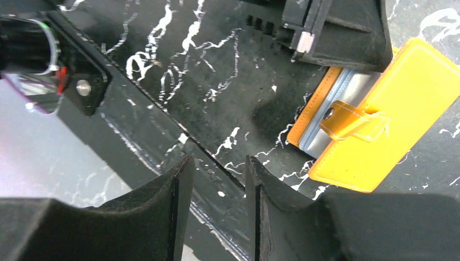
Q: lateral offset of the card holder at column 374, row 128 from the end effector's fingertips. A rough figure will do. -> right 10 centimetres
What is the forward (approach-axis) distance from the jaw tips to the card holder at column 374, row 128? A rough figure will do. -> 2 centimetres
